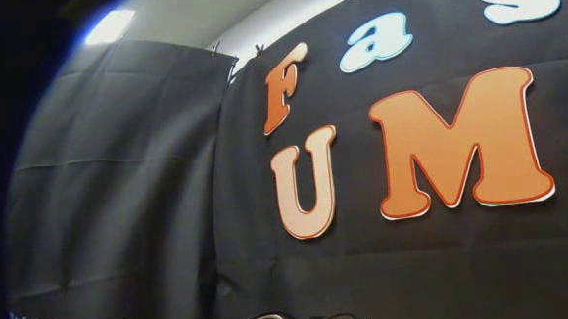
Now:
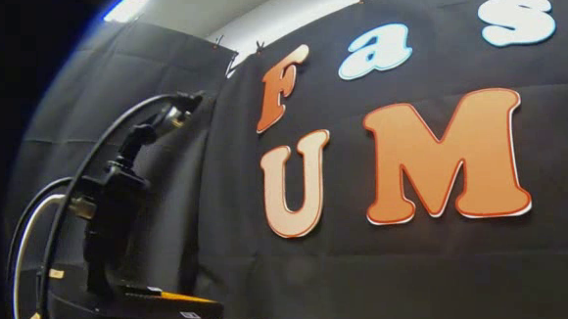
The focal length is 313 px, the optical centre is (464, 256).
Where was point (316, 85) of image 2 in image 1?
[319, 81]
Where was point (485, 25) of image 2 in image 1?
[486, 5]
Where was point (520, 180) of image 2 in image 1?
[540, 162]
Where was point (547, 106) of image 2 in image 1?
[563, 82]
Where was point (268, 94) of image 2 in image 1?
[272, 95]
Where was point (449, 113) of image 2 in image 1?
[457, 96]
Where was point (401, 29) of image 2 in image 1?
[399, 17]
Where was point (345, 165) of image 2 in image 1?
[354, 160]
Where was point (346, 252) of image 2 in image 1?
[363, 251]
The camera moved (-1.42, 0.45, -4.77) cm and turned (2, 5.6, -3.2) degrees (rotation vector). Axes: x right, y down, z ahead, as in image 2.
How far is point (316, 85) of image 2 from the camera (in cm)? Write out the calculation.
Match in image 1: (319, 81)
Lens distortion: too large to triangulate
Depth by eye ≈ 72.5 cm
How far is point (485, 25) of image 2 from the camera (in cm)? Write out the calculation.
Match in image 1: (486, 5)
Lens distortion: too large to triangulate
Depth by eye ≈ 57.8 cm
